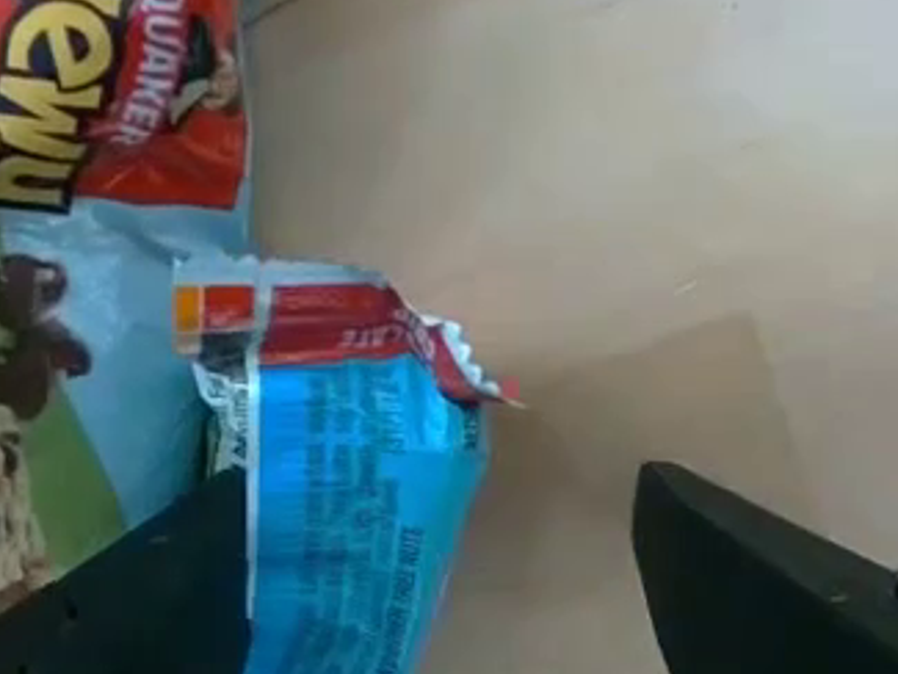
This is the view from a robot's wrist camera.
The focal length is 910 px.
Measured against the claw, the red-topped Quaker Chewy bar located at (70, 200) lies left.
